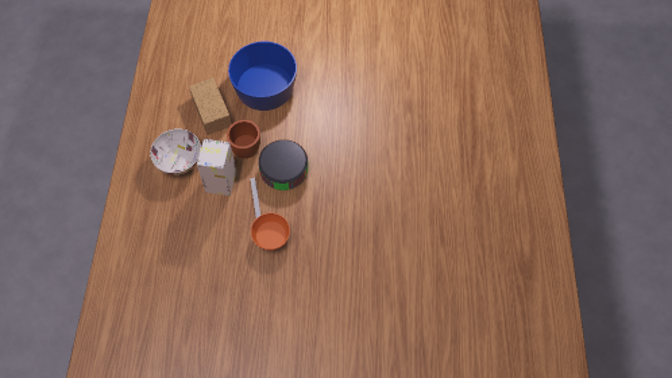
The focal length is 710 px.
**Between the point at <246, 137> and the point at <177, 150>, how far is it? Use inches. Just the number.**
5

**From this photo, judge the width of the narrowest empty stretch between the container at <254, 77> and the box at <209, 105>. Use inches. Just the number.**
1

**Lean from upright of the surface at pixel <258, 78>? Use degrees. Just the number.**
90

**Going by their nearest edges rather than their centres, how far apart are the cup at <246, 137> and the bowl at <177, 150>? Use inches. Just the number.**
2

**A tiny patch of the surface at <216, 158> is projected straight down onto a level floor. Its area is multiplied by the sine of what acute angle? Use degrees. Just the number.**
89

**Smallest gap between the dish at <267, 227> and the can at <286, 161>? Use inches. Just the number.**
2

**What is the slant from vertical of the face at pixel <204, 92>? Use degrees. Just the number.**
90

